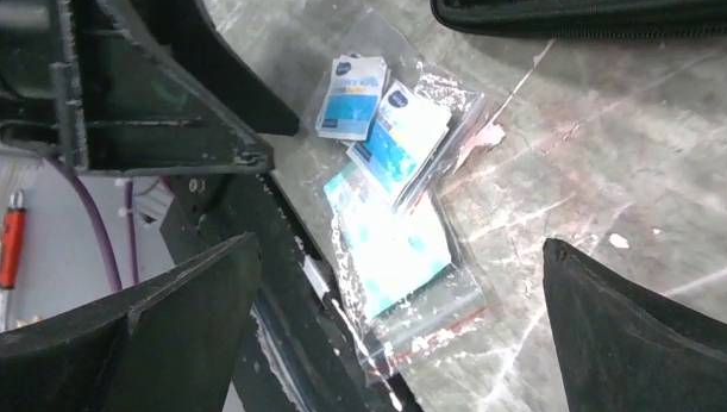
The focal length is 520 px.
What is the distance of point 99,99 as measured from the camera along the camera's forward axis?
0.783ft

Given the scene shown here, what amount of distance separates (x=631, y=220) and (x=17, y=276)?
791mm

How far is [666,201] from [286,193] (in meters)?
0.24

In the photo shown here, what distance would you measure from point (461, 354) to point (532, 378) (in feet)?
0.13

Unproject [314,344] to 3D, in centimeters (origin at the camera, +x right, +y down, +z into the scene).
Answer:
(-2.9, 8.6, 33.0)

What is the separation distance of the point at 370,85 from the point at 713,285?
0.20 metres

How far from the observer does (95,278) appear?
570mm

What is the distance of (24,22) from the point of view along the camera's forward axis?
9.83 inches

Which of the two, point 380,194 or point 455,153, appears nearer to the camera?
point 455,153

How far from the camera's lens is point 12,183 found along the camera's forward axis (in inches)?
31.37

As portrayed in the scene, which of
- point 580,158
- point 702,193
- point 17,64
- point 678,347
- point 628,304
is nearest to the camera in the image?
point 678,347

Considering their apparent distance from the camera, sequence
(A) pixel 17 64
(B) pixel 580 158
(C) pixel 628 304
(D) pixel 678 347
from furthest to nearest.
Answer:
1. (A) pixel 17 64
2. (B) pixel 580 158
3. (C) pixel 628 304
4. (D) pixel 678 347

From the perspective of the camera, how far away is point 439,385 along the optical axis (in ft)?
0.87

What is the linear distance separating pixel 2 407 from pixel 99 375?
18mm

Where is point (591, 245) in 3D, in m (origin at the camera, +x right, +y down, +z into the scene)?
(0.098, 0.017, 0.213)

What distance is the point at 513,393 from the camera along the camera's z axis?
236 millimetres

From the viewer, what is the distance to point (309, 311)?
1.101 feet

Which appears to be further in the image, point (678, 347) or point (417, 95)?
point (417, 95)

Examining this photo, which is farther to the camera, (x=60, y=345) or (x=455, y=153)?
(x=455, y=153)

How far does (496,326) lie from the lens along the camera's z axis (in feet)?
0.80

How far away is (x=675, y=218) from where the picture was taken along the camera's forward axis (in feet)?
0.63

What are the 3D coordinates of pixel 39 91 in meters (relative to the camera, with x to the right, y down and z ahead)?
(-0.160, -0.057, 0.270)

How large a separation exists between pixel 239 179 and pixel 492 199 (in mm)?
218
